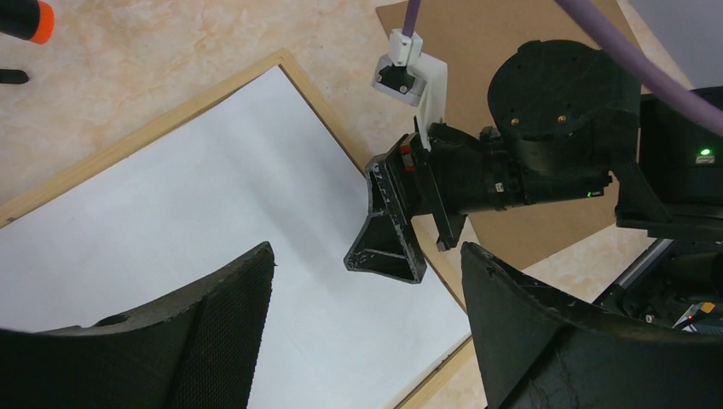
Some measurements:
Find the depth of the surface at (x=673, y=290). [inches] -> Roughly 18.6 in.
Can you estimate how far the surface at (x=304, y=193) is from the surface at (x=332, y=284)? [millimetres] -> Straight line: 105 mm.
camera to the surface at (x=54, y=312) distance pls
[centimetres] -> 34.8 cm from the camera.
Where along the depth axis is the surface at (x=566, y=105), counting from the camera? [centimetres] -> Roughly 18.1 cm from the viewpoint.
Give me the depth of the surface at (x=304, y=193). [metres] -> About 0.417 m from the camera.
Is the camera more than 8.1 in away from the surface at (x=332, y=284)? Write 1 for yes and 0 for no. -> 1
